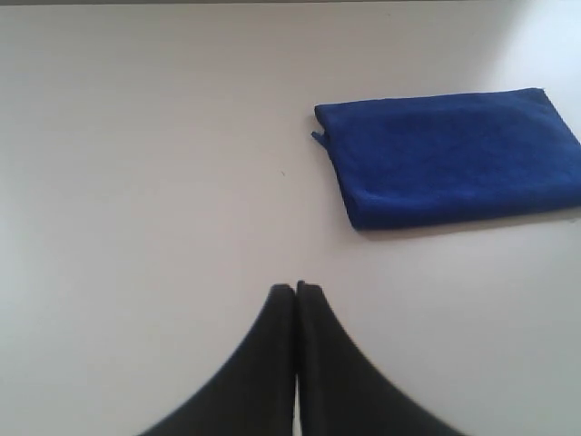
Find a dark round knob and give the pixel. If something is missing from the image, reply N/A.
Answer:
N/A
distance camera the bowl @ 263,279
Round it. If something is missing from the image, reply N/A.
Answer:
N/A
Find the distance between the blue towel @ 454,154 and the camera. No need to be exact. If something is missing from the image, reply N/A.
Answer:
It's 472 mm away.
